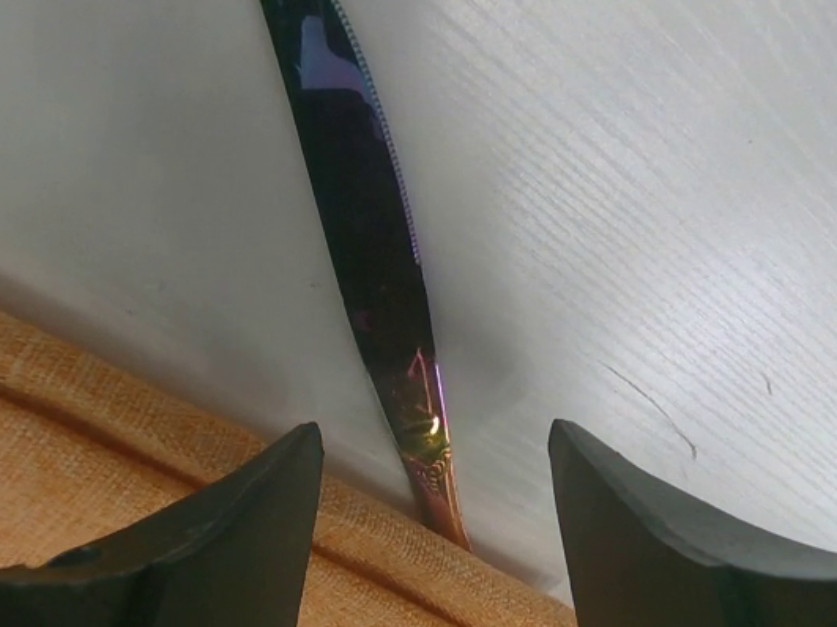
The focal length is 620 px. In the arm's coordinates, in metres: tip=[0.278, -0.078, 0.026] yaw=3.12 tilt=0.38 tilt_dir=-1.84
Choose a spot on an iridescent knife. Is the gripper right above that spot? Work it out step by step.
Iridescent knife: at (352, 166)
Going straight down, the gripper lands at: (432, 403)
Gap right in the image ≈ -0.016 m
Gap up in the image ≈ 0.064 m
Image right, in the arm's axes = (cos(yaw), sin(yaw)) = (cos(3.12), sin(3.12)) = (-1.000, 0.022)
Image up, in the arm's axes = (-sin(yaw), cos(yaw)) = (-0.022, -1.000)
Move = gap right * image right + gap up * image up = -0.016 * (-1.000, 0.022) + 0.064 * (-0.022, -1.000) = (0.015, -0.064) m
Goal = tip + move = (0.278, -0.078) + (0.015, -0.064) = (0.293, -0.142) m
Distance to move = sqrt(0.015^2 + (-0.064)^2) = 0.066 m
Lined up (within 0.02 m)? 0.066 >= 0.02, so no
